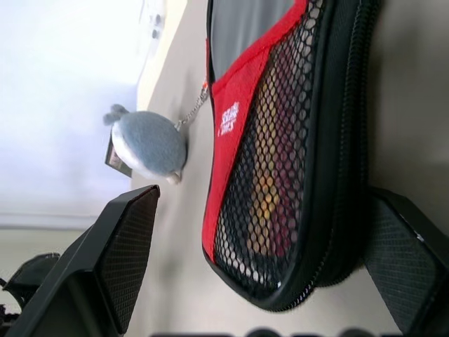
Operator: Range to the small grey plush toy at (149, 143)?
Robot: 273 millimetres
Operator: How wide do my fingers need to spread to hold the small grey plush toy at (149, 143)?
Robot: 76 millimetres
